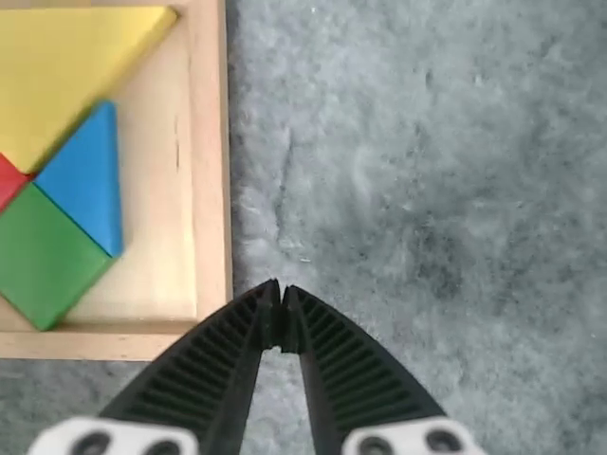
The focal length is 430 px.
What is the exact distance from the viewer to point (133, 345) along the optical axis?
5.88 inches

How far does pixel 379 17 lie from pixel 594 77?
6.9 cm

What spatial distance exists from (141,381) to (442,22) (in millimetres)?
130

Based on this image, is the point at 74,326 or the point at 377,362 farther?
the point at 74,326

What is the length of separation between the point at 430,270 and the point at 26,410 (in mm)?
161

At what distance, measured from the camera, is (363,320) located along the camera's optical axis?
0.493 feet

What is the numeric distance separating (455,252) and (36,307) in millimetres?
144

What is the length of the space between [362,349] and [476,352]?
70 millimetres

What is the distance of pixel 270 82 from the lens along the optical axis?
0.460 feet

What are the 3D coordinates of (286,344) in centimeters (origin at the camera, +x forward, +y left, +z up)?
(11.8, 0.3, -3.4)

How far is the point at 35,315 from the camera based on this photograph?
0.488 feet

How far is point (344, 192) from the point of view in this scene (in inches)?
5.65

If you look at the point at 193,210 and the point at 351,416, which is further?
the point at 193,210

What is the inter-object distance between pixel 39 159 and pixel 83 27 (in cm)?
4.4

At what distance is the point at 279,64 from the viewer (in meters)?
0.139

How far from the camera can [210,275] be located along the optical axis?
0.141 m

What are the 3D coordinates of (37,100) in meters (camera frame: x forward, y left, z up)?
(0.137, 0.083, 0.039)

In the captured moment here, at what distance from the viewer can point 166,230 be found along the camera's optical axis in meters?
0.148

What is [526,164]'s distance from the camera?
13.9cm

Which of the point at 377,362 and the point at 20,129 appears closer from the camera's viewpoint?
the point at 377,362

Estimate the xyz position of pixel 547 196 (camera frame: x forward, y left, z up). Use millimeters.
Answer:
(140, -80, 8)

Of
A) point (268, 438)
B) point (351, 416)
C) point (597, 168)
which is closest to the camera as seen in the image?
point (351, 416)

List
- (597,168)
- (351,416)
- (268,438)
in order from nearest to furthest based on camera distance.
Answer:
(351,416)
(597,168)
(268,438)
